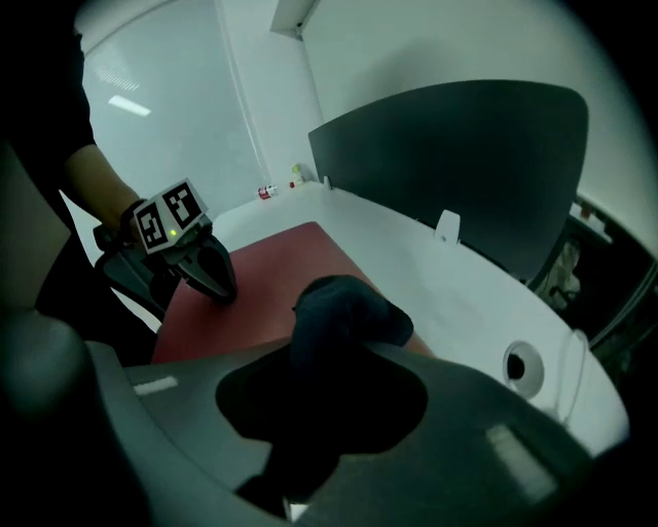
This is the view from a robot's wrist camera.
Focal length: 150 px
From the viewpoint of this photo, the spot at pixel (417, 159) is 8.8 inches away.
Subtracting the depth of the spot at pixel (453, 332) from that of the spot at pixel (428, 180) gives 3.6 inches.
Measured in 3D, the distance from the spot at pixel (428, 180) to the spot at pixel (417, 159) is 1.7 inches.
